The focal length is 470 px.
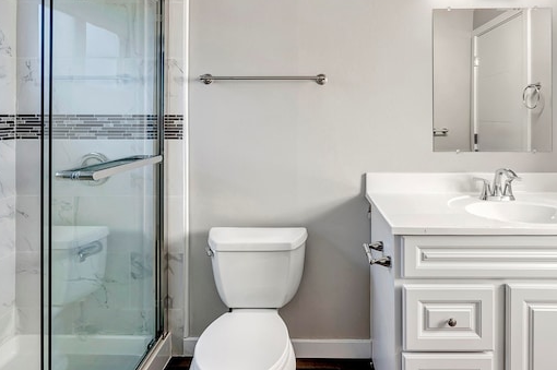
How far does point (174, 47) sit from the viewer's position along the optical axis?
7.10 feet

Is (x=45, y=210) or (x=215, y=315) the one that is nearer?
(x=45, y=210)

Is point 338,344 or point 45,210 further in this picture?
point 338,344

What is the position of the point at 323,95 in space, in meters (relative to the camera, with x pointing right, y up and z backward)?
(0.21, 0.42, -2.16)

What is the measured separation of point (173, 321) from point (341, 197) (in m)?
1.00

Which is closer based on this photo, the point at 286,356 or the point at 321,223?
the point at 286,356

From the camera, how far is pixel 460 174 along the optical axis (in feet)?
7.02

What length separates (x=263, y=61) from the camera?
2170 mm

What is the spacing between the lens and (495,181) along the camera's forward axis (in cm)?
201

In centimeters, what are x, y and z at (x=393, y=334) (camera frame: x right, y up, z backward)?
(38, -49, -155)

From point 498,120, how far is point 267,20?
46.0 inches

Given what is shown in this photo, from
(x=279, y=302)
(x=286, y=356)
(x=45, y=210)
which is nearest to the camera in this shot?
(x=45, y=210)

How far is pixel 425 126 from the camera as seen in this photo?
215 centimetres

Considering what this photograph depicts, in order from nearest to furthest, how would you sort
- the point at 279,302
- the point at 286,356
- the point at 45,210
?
the point at 45,210, the point at 286,356, the point at 279,302

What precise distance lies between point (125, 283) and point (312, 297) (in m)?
0.88

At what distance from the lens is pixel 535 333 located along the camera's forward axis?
1466mm

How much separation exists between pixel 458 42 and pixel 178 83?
1302 mm

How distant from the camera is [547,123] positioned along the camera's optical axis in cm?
210

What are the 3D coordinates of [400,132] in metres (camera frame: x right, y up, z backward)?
(0.57, 0.24, -2.16)

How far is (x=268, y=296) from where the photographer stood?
203 cm

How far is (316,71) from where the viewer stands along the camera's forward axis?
2.16 metres

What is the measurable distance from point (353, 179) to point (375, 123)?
28cm

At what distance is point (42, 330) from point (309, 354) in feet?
4.28
